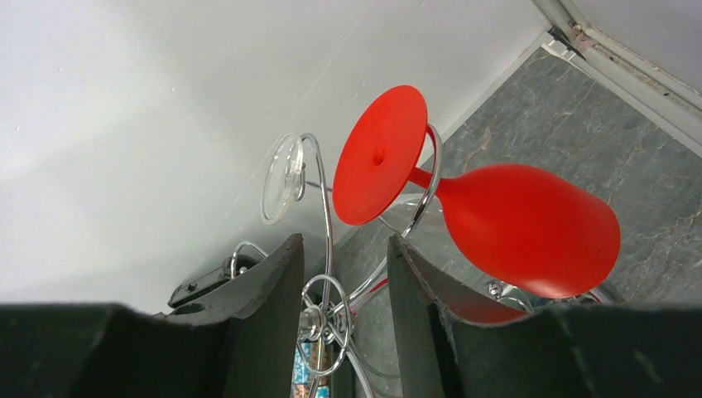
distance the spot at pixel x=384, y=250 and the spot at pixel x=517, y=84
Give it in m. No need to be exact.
Roughly 0.34 meters.
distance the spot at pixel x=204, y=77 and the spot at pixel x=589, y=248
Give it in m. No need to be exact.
Roughly 0.45 meters.
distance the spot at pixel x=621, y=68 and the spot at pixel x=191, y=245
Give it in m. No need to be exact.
Roughly 0.73 meters.
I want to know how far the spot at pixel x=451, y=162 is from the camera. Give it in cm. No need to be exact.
Roughly 58 centimeters.
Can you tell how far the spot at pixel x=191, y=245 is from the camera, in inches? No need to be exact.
Roughly 27 inches.
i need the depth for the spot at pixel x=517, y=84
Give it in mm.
Roughly 516 millimeters.
